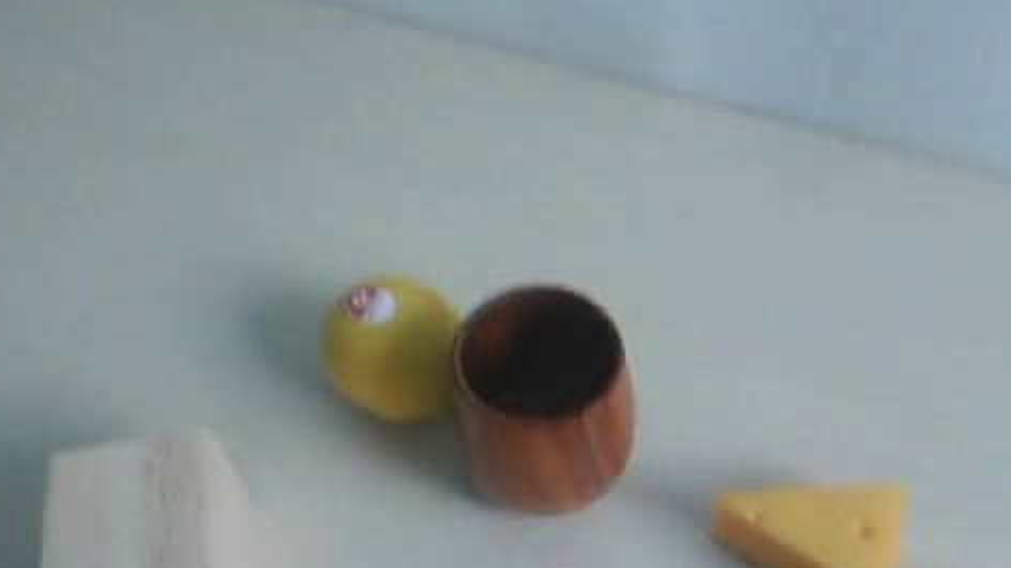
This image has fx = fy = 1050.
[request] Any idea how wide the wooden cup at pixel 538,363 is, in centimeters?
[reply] 6.4
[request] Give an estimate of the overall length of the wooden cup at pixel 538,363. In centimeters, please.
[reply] 9.0
